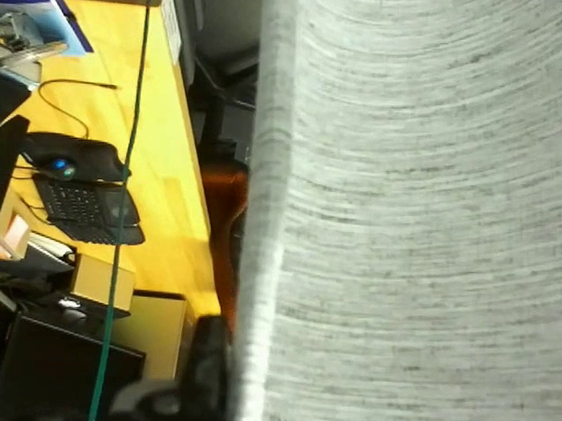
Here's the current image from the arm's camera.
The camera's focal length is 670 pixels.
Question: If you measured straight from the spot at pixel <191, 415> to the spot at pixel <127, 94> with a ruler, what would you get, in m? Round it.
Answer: approx 1.26 m

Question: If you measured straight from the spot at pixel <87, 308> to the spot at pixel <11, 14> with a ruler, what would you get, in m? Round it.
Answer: approx 1.39 m

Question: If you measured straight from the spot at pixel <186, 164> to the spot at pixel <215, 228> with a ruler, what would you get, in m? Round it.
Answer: approx 0.47 m

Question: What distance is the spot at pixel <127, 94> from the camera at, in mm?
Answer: Roughly 1313 mm.

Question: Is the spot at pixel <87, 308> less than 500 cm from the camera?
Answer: yep

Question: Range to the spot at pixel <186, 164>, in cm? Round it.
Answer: Somewhere near 152 cm.

